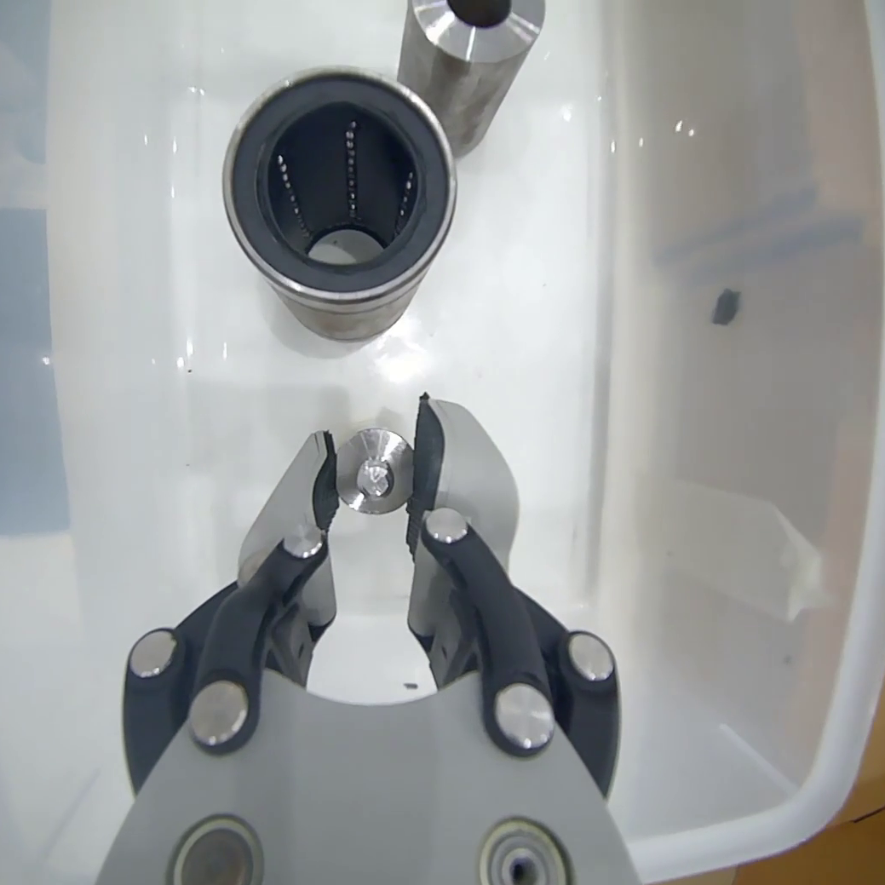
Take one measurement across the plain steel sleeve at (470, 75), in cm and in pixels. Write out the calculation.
Physical size ≈ 3.5 cm
Edges: (399, 67), (514, 80)
Apparent size = √((514 - 399)² + (80 - 67)²) = 116 px
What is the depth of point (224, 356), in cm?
15.7
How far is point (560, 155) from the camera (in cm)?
15.7
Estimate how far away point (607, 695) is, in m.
0.06
